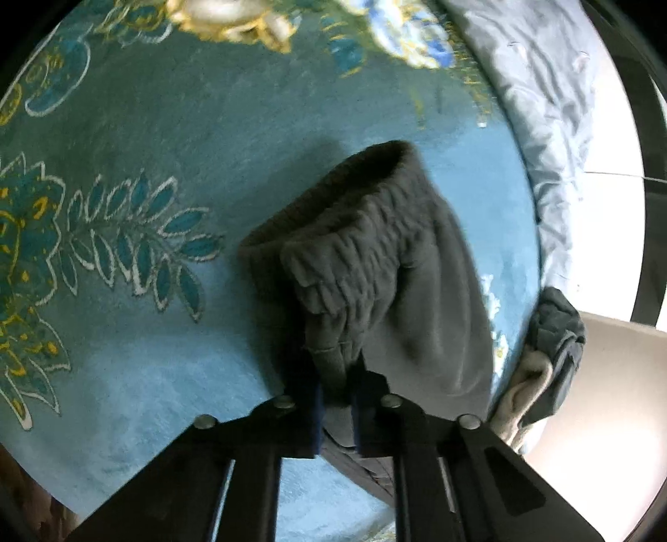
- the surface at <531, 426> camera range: 37.1 cm
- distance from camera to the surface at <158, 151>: 10.1 cm
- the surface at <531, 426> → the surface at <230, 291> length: 63.2 cm
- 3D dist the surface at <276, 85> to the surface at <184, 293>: 14.3 cm
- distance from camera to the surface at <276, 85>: 12.8 cm
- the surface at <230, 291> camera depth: 13.4 cm
